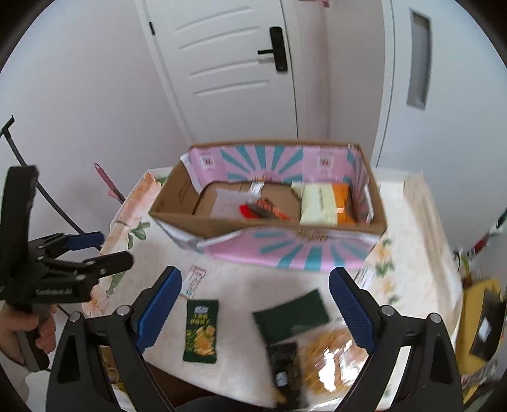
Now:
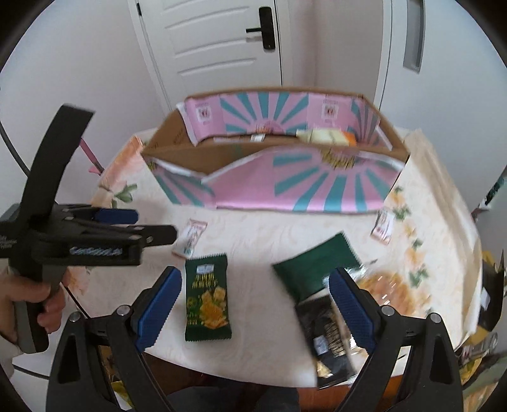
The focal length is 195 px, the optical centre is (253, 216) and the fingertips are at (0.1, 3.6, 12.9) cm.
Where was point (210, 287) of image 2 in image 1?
[203, 325]
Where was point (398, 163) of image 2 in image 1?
[371, 237]
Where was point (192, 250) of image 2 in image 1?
[193, 293]
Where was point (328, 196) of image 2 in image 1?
[308, 258]
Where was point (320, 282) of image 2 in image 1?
[289, 331]
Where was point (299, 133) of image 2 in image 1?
[294, 185]
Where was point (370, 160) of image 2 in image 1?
[342, 237]
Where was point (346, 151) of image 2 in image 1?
[318, 230]
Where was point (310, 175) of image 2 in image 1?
[287, 245]
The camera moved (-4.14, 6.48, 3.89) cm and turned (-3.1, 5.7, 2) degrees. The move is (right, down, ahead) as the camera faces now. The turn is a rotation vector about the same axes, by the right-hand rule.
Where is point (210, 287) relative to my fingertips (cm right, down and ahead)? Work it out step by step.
In image 1: (203, 325)
Lens distortion: too large to triangulate
Depth by eye ≈ 19.6 cm
Right of the camera ≈ -4.7 cm
Down from the camera ≈ 7.7 cm
From the fingertips = (right, down, depth) - fingertips = (-4.7, 7.7, 19.6) - (0.1, 3.6, 12.9) = (-4.8, 4.1, 6.7) cm
Between the fingers? no
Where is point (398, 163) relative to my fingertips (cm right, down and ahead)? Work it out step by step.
In image 1: (371, 237)
Lens distortion: too large to triangulate
Depth by eye ≈ 15.8 cm
Right of the camera ≈ 15.2 cm
Down from the camera ≈ -5.5 cm
From the fingertips = (right, down, depth) - fingertips = (15.2, -5.5, 15.8) - (0.1, 3.6, 12.9) = (15.1, -9.1, 2.9) cm
Between the fingers? no
